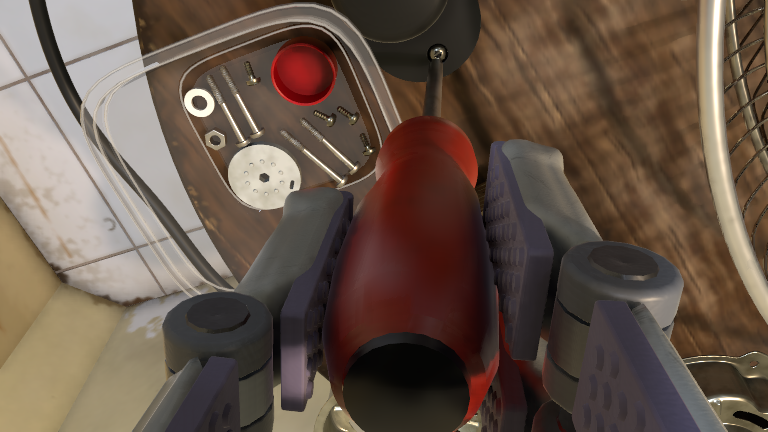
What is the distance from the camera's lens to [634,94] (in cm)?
34.4

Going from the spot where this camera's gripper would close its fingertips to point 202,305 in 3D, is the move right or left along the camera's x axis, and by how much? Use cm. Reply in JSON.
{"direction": "left", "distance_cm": 3.1}

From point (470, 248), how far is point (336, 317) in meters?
0.03

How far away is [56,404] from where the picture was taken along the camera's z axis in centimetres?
98.5

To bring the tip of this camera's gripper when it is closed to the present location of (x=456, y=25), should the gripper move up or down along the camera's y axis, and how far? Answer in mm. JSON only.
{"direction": "up", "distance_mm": 93}

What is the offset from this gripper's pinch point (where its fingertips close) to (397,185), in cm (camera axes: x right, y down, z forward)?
(-0.3, -1.7, 0.2)

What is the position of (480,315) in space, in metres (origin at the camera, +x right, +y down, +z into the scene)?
(0.014, 0.014, 0.101)

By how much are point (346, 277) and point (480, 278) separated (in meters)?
0.02

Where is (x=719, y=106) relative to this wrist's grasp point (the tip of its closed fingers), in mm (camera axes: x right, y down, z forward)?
(93, -44, 76)

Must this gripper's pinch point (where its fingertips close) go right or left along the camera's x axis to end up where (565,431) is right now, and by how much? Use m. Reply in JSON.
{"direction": "right", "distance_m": 0.020}

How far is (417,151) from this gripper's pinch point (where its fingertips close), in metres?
0.04

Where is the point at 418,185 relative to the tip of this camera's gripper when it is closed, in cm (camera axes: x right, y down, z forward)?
(0.1, -1.7, 0.2)

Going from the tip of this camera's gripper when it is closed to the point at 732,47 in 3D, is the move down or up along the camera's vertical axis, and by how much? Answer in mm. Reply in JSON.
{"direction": "up", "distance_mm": 71}

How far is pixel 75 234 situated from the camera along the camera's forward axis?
1115 mm

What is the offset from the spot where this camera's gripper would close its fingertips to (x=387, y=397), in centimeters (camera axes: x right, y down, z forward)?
(-0.5, 1.3, -3.5)

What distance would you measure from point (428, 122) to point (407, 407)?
0.09m

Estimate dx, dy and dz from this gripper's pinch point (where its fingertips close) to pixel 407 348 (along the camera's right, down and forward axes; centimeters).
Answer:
(-0.2, 0.6, -3.6)

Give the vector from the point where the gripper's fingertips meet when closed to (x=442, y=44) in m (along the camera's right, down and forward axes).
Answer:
(0.020, -0.086, 0.174)

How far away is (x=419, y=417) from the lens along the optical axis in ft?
0.32

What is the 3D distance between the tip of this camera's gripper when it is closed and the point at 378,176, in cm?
4.9
